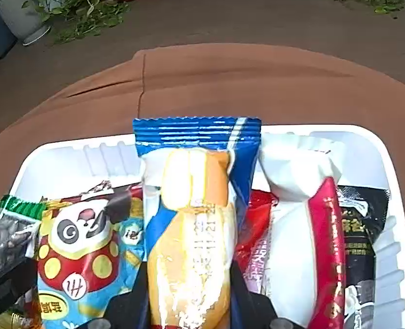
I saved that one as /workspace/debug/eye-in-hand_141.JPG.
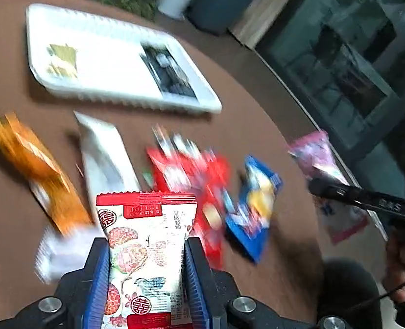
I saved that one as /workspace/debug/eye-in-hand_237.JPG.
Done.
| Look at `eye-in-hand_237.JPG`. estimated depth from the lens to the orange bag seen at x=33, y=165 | 22.3 cm. |
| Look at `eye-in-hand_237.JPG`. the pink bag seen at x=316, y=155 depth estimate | 31.5 cm. |
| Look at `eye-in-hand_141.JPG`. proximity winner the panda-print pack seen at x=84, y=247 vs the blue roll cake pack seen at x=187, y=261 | The blue roll cake pack. |
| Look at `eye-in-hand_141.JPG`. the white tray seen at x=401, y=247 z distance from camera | 14.3 cm. |
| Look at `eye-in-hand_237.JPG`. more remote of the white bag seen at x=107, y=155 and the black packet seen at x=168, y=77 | The black packet. |
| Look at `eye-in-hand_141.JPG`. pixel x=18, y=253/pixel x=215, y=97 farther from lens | Pixel x=215, y=97. |
